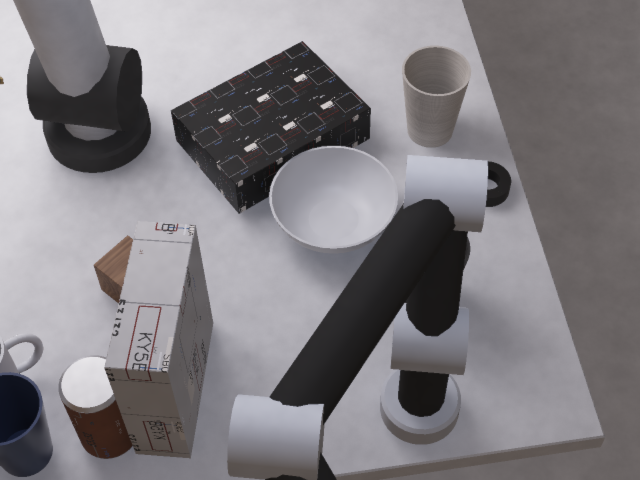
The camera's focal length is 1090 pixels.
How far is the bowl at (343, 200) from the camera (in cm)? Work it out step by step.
True span ≈ 15.7 cm
Endpoints: (270, 200), (397, 200)
Span in pixels = 397 - 270 = 127 px
Distance from the camera = focal length * true span / span in pixels = 1090 * 15.7 / 127 = 134.7 cm
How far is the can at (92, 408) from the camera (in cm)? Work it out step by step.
True span ≈ 5.3 cm
Endpoints: (69, 416), (116, 402)
Span in pixels = sqrt((116 - 69)^2 + (416 - 402)^2) = 49 px
Distance from the camera = focal length * true span / span in pixels = 1090 * 5.3 / 49 = 117.9 cm
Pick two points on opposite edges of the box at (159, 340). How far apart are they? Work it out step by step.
True span ≈ 26.1 cm
Endpoints: (140, 453), (179, 224)
Span in pixels = sqrt((179 - 140)^2 + (453 - 224)^2) = 232 px
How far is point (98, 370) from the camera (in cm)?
111.9
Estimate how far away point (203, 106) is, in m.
1.406
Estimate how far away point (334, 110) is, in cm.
139.9
